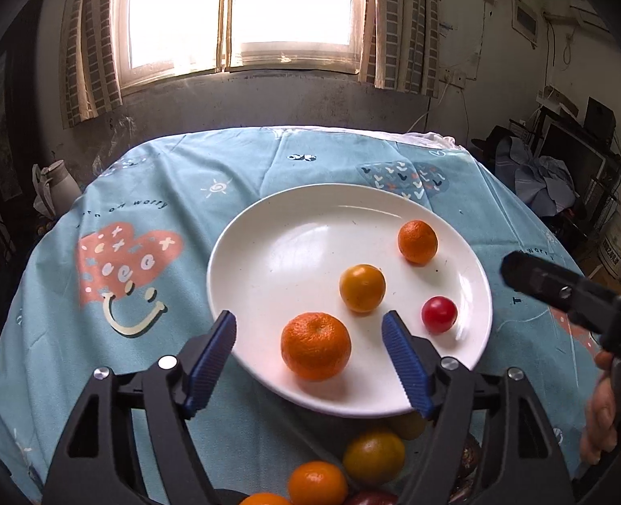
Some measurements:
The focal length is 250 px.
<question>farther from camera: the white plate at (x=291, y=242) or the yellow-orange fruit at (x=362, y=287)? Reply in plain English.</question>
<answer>Seen from the camera, of the white plate at (x=291, y=242) and the yellow-orange fruit at (x=362, y=287) the further one is the white plate.</answer>
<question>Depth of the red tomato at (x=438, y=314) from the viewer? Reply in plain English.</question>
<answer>The distance between the camera and the red tomato at (x=438, y=314) comes out to 17.5 cm.</answer>
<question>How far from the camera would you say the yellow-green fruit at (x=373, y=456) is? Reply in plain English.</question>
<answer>Seen from the camera, the yellow-green fruit at (x=373, y=456) lies at a depth of 10.1 cm.</answer>
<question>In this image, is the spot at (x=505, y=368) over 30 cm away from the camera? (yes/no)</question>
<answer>No.</answer>
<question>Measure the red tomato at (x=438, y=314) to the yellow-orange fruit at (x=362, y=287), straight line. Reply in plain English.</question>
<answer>The estimated distance from the yellow-orange fruit at (x=362, y=287) to the red tomato at (x=438, y=314) is 6.8 cm.</answer>
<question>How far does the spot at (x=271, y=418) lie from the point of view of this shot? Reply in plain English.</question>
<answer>Looking through the camera, the spot at (x=271, y=418) is about 14.1 cm away.</answer>
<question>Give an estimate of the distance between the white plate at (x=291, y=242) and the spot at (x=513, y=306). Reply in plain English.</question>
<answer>A straight line from the white plate at (x=291, y=242) to the spot at (x=513, y=306) would be 26.2 cm long.</answer>
